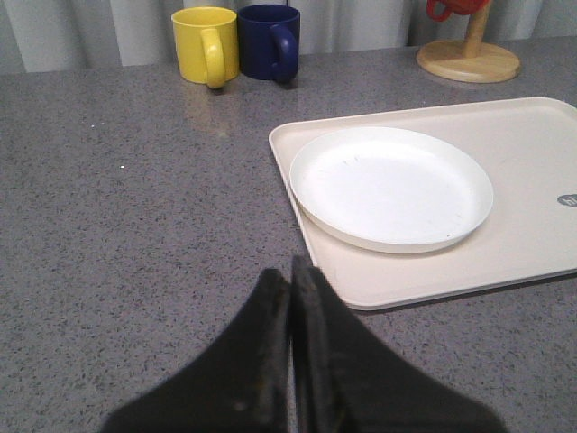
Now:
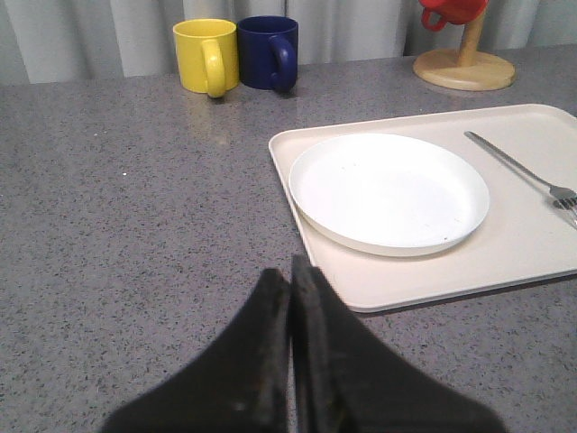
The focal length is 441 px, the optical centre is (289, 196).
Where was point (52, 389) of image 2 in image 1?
[49, 387]
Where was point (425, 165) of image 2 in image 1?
[427, 159]
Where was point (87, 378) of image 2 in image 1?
[84, 376]
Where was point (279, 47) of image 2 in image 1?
[281, 37]
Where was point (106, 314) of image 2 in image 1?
[104, 311]
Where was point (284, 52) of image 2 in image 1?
[285, 42]
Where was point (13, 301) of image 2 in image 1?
[10, 297]
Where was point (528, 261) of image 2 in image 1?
[532, 258]
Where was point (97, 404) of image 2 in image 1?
[95, 402]
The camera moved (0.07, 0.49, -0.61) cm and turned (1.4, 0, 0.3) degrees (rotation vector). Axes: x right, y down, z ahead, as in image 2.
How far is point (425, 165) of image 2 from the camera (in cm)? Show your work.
Match in image 1: (427, 159)
Lens distortion: small
Corrected for the turn = (427, 159) rotated by (-1.4, 0, -0.3) degrees = (427, 169)
Parallax in y = 169 - 165 = 4 px, too small to triangulate
Depth ~ 46.2 cm
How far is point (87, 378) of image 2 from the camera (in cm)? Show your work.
Match in image 1: (84, 376)
Lens distortion: small
Corrected for the turn = (84, 376) rotated by (-1.4, 0, -0.3) degrees = (83, 390)
Parallax in y = 390 - 378 = 12 px
Pixels from centre = 390 - 196 = 194 px
Depth = (focal length * move down - pixels from centre * move ahead) / parallax = (441 * 0.49 - 194 * (-0.61)) / 12 = (216.09 - (-118.34)) / 12 = 334.43 / 12 = 27.9 cm
